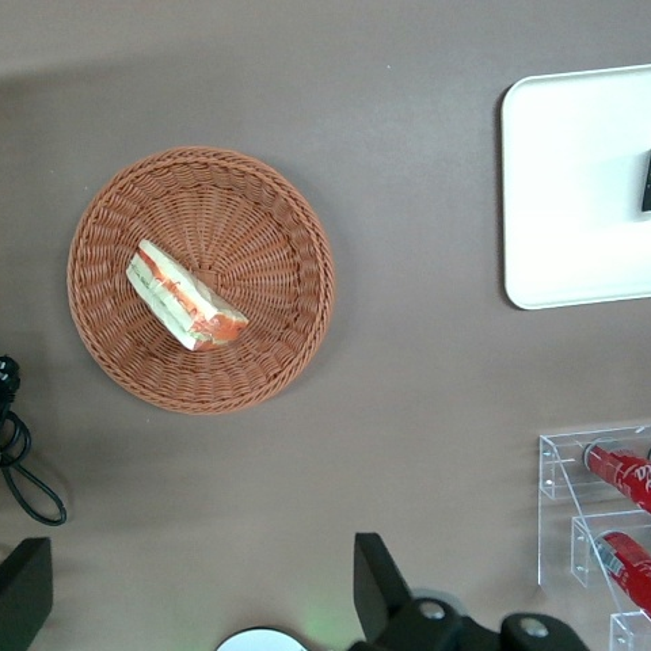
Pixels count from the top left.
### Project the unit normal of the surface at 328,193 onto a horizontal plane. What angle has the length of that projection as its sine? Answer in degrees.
0

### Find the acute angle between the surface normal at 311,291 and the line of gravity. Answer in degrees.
57

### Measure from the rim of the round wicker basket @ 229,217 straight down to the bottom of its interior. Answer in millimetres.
44

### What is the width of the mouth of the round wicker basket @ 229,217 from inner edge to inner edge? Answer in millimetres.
277

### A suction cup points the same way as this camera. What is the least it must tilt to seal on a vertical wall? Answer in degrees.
78

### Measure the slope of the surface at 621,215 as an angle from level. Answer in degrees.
1

